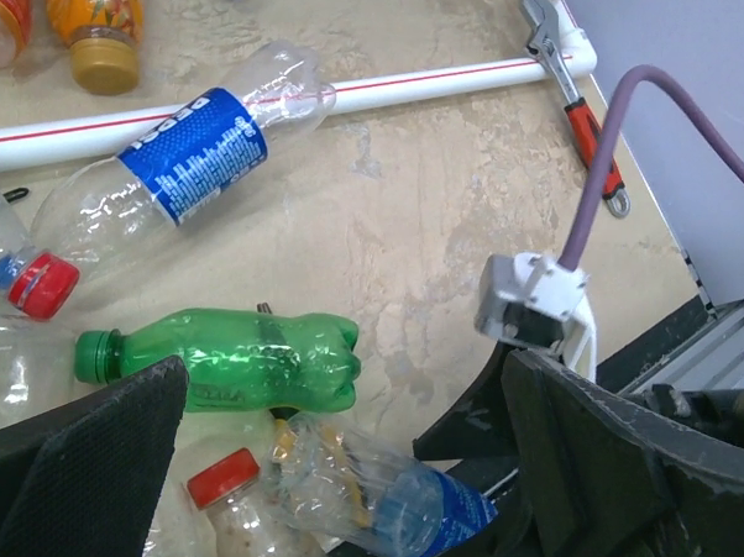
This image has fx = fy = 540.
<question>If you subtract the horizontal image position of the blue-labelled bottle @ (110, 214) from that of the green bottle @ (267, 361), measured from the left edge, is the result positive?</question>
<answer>yes</answer>
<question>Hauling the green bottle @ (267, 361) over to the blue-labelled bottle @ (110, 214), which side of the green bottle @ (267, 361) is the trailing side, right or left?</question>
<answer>right</answer>
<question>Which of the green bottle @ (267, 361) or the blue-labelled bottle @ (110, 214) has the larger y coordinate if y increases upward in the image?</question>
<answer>the blue-labelled bottle</answer>
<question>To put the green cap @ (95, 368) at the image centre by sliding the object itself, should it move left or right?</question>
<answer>right</answer>
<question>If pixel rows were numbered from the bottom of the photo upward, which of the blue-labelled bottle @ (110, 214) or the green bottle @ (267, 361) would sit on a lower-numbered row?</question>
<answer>the green bottle</answer>
